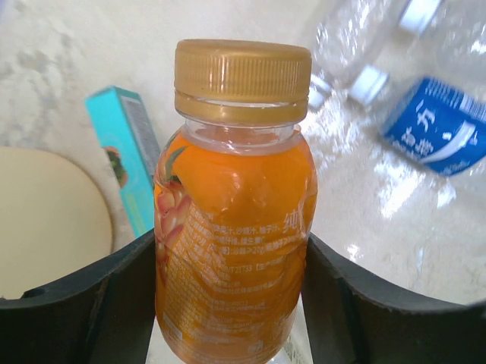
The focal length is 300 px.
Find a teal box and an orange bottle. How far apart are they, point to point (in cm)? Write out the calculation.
Teal box: at (117, 111), depth ≈ 30.3 cm
Orange bottle: at (235, 195), depth ≈ 8.3 cm
Offset across the image ≈ 15.3 cm
Depth offset = 30.3 − 8.3 = 22.0 cm
Distance = √(offset across the image² + depth offset²) = √(15.3² + 22.0²) = 26.8 cm
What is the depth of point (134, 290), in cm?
10.0
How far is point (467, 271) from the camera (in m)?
0.291
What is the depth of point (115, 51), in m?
0.351
